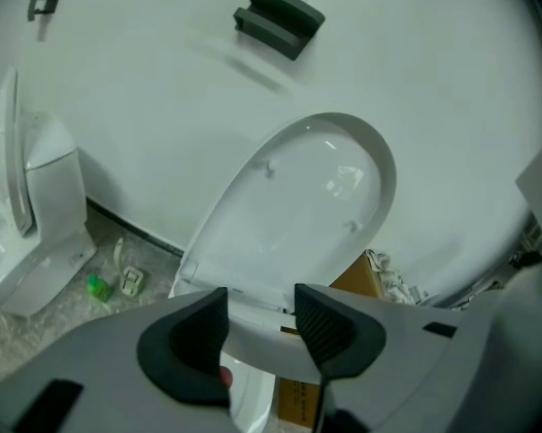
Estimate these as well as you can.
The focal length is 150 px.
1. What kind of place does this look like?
It looks like an indoor space with white toilets set against a pale wall.
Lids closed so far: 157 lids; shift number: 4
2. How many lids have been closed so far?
157 lids
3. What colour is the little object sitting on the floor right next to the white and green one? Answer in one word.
Green
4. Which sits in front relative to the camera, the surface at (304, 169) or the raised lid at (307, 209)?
surface at (304, 169)
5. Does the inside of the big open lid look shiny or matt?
It looks smooth and glossy, with bright reflections on it.
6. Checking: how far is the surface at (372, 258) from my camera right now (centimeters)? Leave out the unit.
69.3
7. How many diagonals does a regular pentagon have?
Five diagonals
